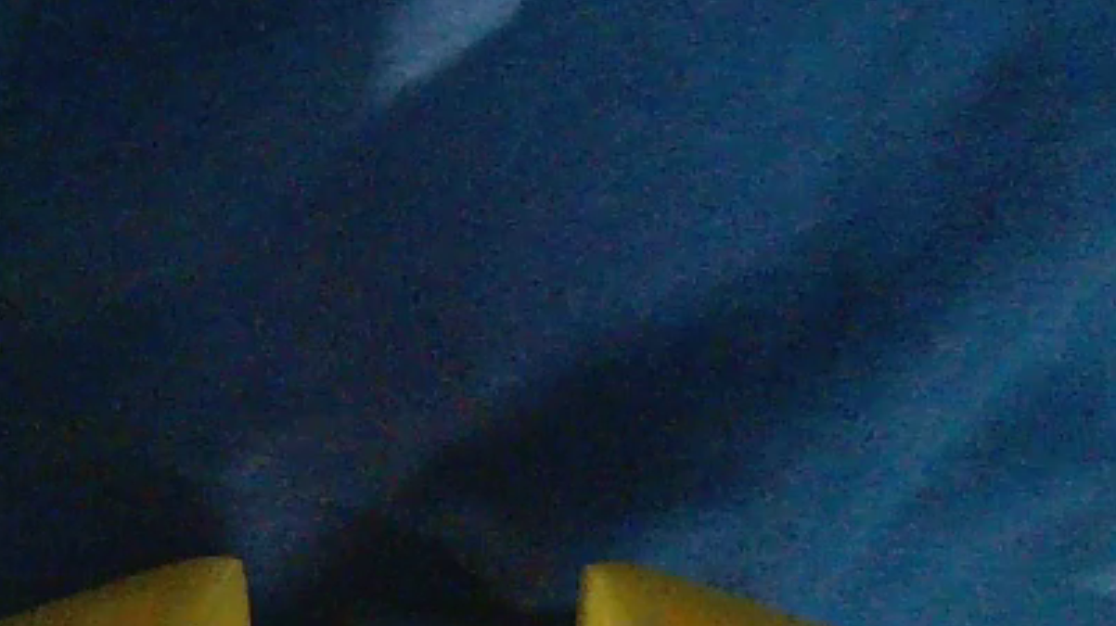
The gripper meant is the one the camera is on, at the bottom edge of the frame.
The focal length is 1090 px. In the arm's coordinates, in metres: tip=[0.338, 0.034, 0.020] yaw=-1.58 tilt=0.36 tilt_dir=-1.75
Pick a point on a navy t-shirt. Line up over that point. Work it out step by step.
Navy t-shirt: pixel (482, 54)
Where the gripper would land: (384, 553)
Offset right in the picture ~ 0.009 m
Offset up in the picture ~ 0.047 m
Picture right, in the arm's axes = (cos(yaw), sin(yaw)) = (cos(-1.58), sin(-1.58)) = (-0.009, -1.000)
Picture up, in the arm's axes = (-sin(yaw), cos(yaw)) = (1.000, -0.009)
Move = offset right * picture right + offset up * picture up = 0.009 * (-0.009, -1.000) + 0.047 * (1.000, -0.009) = (0.047, -0.009) m
New position = tip + move = (0.338, 0.034) + (0.047, -0.009) = (0.385, 0.025) m
Length of the move = sqrt(0.047**2 + (-0.009)**2) = 0.048 m
Lined up to begin with (within 0.02 m)? 0.048 >= 0.02, so no
